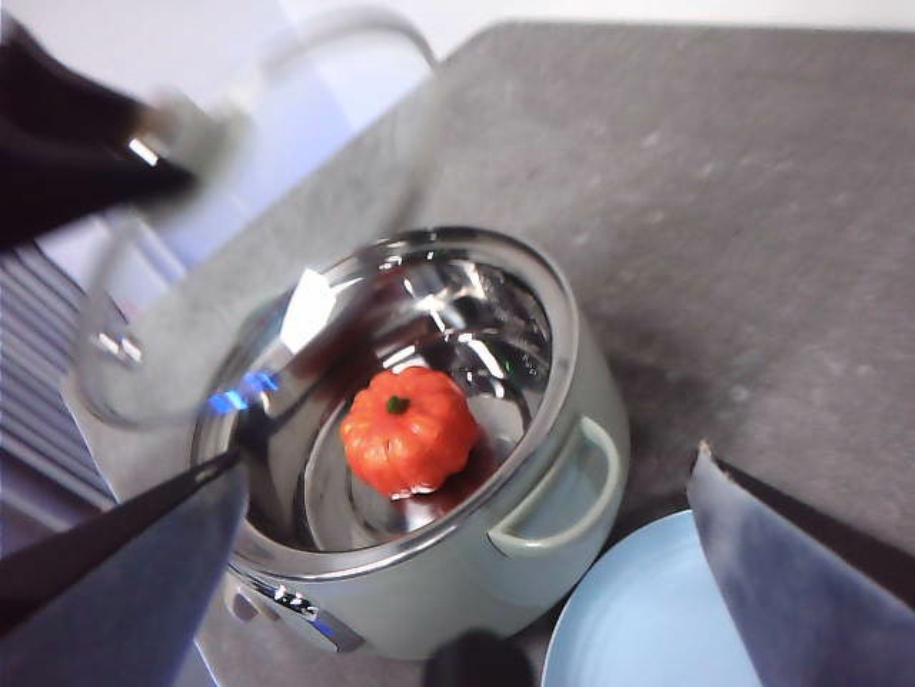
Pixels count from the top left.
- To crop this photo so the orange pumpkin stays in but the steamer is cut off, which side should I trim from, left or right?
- right
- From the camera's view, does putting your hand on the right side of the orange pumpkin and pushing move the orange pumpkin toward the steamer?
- no
